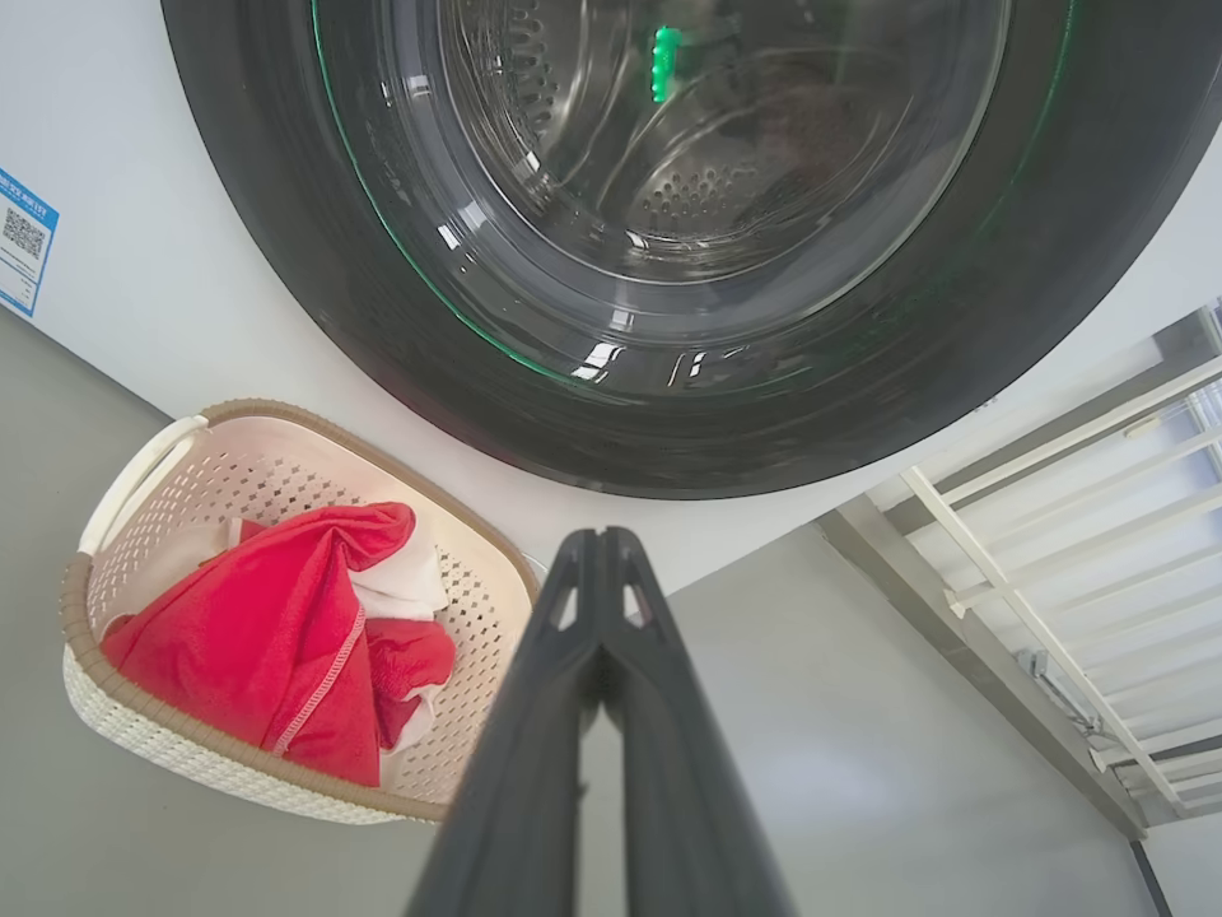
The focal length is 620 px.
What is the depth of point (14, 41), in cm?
32.6
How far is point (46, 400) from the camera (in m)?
0.466
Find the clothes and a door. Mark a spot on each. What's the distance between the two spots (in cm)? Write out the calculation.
Clothes: at (256, 637), depth ≈ 37.4 cm
Door: at (1057, 317), depth ≈ 31.8 cm
Difference in the image plane ≈ 48.5 cm
Depth difference = 37.4 - 31.8 = 5.6 cm
Distance = √(difference in the image plane² + depth difference²) = √(48.5² + 5.6²) = 48.8 cm
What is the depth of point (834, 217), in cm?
35.7
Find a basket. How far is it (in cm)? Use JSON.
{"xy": [166, 470], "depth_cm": 37.7}
